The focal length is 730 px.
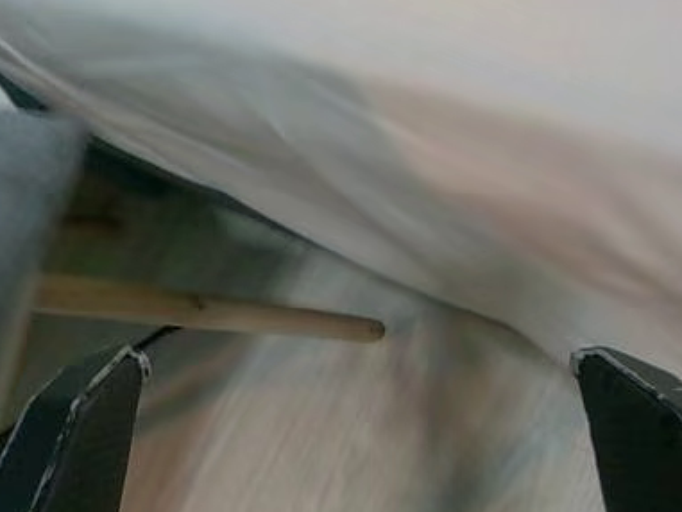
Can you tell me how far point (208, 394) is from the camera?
2.678 feet

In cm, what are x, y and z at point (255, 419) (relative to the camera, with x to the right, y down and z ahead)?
(-9.3, 17.6, 77.9)

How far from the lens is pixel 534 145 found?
22.6 centimetres

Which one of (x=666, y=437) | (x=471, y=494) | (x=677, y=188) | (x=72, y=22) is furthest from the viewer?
(x=471, y=494)

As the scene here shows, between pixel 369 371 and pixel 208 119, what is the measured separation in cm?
45.5

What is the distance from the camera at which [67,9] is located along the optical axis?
331mm

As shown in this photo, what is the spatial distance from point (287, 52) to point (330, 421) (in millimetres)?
535

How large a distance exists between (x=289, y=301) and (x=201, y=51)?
1.754ft

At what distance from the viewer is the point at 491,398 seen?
67.9 cm

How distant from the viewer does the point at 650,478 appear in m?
0.090

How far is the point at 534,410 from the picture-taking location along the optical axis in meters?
0.654

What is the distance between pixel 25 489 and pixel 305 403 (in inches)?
27.40

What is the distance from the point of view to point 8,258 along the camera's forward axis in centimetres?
23.2

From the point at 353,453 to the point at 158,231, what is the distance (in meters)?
0.382

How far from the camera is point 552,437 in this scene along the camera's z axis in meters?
0.636

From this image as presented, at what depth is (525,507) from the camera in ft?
2.065

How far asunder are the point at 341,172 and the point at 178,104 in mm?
89

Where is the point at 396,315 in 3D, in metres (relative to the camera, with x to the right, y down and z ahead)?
(0.056, 0.062, 0.750)

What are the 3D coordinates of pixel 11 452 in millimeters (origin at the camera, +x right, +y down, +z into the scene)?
(-36, 21, 78)

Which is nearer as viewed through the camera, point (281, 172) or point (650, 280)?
point (650, 280)

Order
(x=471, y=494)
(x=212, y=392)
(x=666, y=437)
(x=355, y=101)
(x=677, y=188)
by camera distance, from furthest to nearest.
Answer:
(x=212, y=392)
(x=471, y=494)
(x=355, y=101)
(x=677, y=188)
(x=666, y=437)

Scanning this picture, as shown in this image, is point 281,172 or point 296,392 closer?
point 281,172

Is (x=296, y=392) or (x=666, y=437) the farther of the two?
(x=296, y=392)
